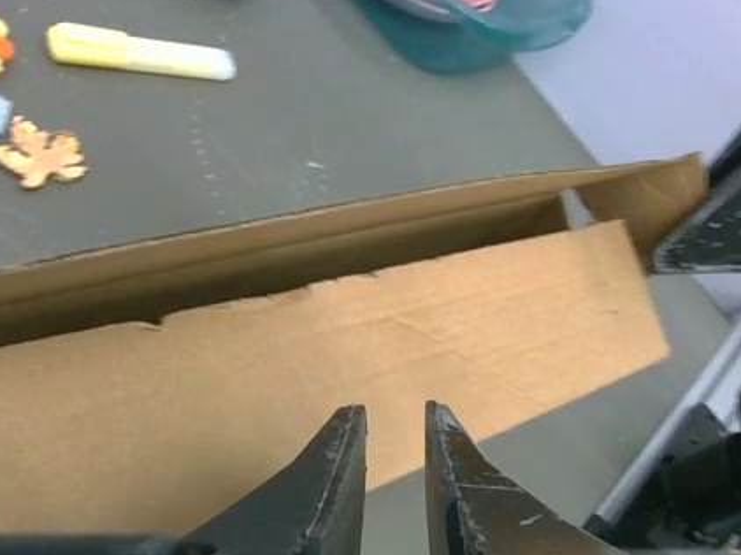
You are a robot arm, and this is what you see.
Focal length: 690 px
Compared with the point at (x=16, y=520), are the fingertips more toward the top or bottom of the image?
Top

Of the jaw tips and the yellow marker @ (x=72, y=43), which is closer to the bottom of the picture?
The jaw tips

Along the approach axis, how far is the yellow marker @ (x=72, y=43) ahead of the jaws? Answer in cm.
32cm

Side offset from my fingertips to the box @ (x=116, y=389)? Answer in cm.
Left 6cm

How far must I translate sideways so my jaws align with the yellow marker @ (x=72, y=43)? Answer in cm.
Left 20cm

